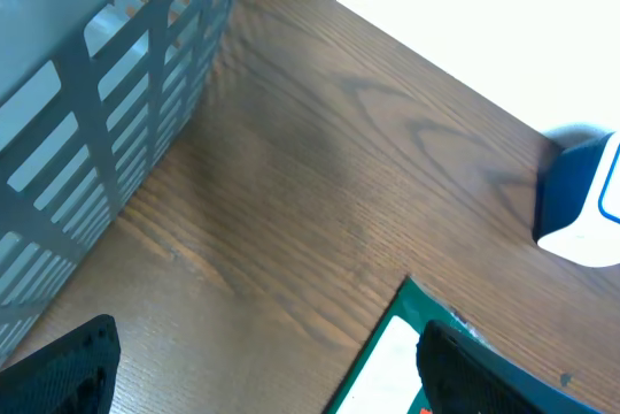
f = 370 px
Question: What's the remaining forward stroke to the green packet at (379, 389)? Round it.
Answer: approximately 15cm

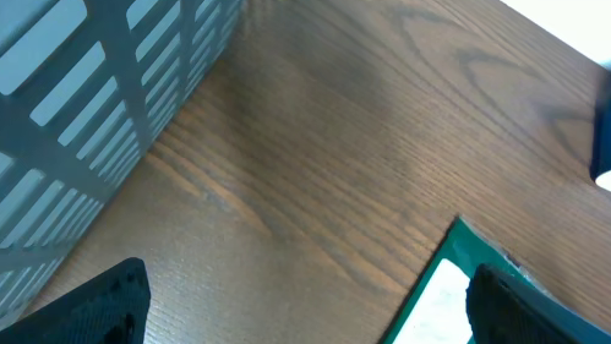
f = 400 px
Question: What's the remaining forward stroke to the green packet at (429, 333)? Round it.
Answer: approximately 15cm

